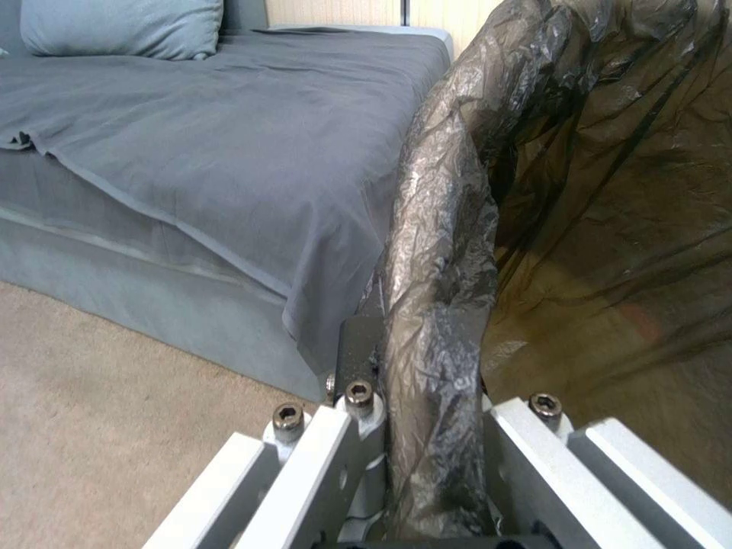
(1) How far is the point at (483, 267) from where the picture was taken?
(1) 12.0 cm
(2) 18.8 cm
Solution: (1) 12.0 cm
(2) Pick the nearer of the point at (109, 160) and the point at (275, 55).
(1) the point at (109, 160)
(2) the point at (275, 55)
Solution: (1) the point at (109, 160)
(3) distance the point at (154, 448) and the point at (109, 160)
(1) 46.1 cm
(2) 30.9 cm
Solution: (2) 30.9 cm
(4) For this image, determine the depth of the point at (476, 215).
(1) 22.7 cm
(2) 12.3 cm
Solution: (2) 12.3 cm
